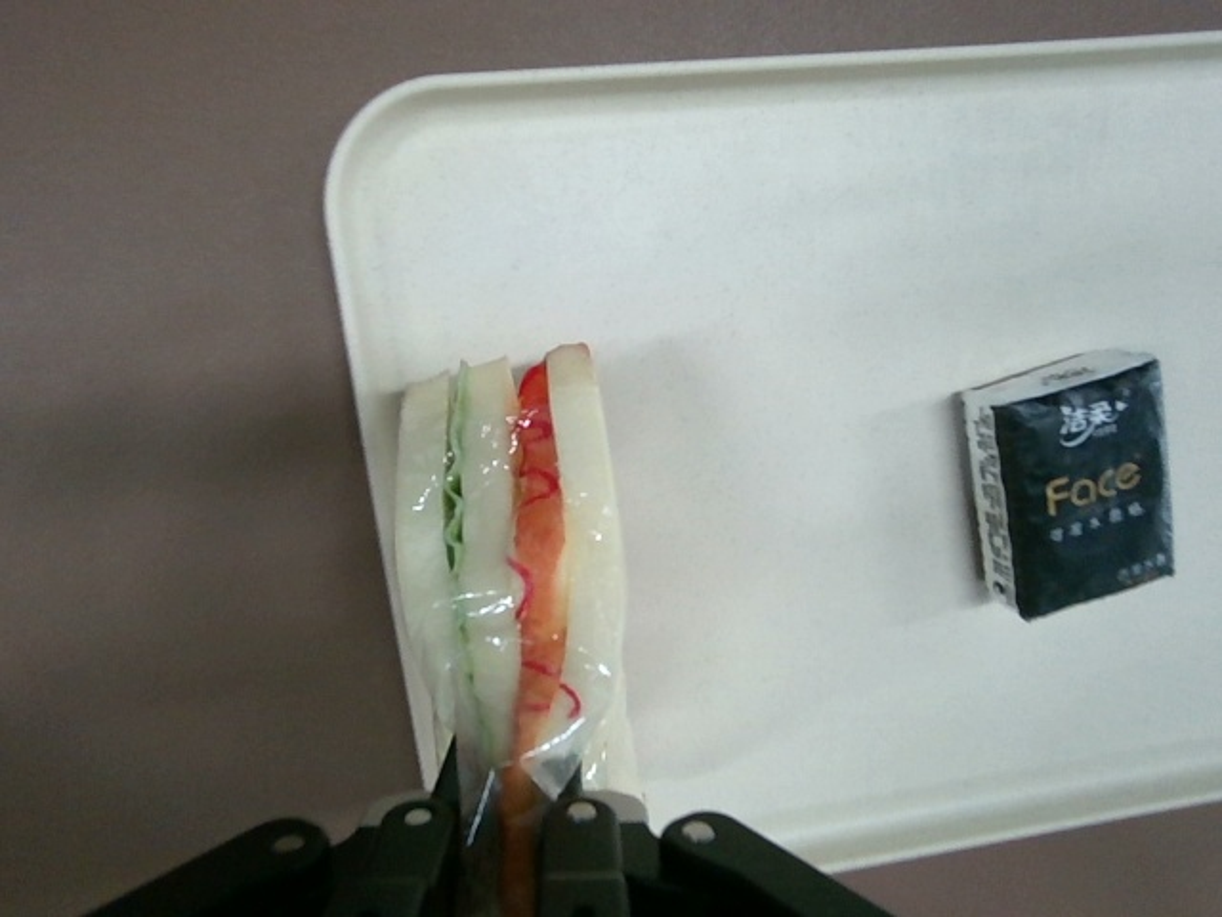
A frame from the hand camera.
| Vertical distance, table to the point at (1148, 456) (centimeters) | 3 |
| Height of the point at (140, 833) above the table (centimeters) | 0 |
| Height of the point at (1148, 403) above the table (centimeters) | 3 |
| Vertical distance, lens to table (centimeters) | 23 |
